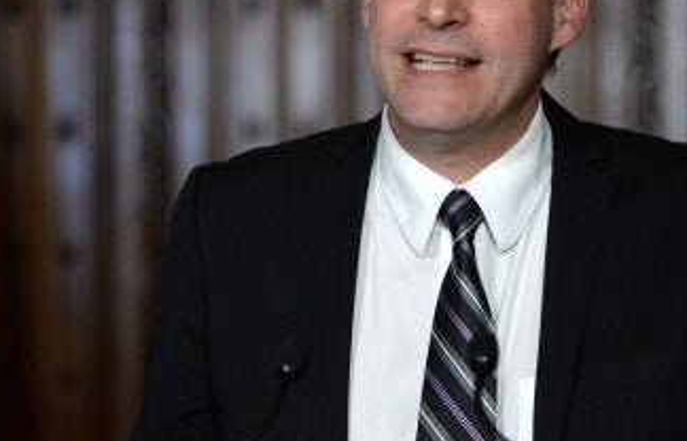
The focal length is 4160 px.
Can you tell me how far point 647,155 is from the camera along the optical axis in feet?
18.6

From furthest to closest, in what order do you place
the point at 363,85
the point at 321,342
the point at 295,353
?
the point at 363,85, the point at 321,342, the point at 295,353

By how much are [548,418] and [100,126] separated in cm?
563

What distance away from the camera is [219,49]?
1066 centimetres

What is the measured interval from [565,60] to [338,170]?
190 inches

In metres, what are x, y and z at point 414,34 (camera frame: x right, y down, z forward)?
(0.09, -0.24, 5.33)

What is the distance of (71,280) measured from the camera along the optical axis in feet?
35.2

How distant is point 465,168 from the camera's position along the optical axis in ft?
18.2

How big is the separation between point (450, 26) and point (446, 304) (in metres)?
0.36

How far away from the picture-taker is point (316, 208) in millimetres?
5588

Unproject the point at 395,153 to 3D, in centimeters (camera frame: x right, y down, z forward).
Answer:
(7, -9, 559)

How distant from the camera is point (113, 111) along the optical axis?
1066 centimetres

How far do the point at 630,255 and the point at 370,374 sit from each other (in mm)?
388

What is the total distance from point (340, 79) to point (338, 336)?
534 centimetres

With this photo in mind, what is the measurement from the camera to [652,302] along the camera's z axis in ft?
17.5

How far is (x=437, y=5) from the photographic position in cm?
529

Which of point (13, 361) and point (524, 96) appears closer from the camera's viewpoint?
point (524, 96)

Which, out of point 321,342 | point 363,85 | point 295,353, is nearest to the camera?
point 295,353

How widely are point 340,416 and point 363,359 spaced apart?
0.20 meters

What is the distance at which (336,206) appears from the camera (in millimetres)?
5580

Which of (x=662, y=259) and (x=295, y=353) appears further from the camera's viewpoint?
(x=662, y=259)

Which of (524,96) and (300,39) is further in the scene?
(300,39)

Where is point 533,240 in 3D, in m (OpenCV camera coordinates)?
(0.25, 0.03, 5.50)
